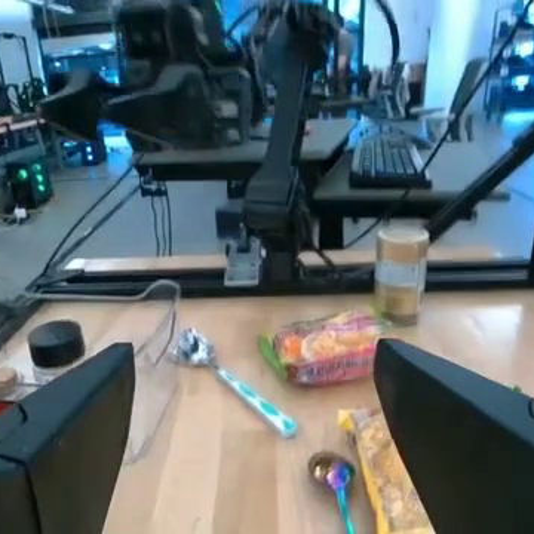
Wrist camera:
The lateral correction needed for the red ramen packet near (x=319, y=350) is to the right.
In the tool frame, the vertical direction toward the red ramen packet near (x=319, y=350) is down.
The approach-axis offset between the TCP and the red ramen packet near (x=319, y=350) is 33.1 centimetres.
